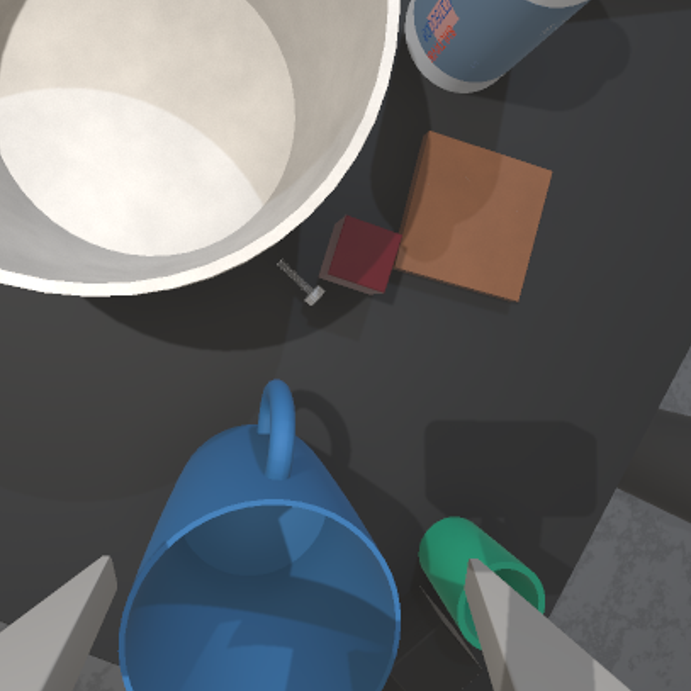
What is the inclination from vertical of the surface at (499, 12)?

About 0°.

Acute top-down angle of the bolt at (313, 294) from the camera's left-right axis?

About 43°.

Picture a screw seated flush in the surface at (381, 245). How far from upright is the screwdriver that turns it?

About 0°.

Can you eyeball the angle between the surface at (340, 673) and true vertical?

About 1°.

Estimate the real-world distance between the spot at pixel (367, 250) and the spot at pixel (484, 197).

About 9 cm.

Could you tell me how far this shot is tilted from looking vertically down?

About 13°.

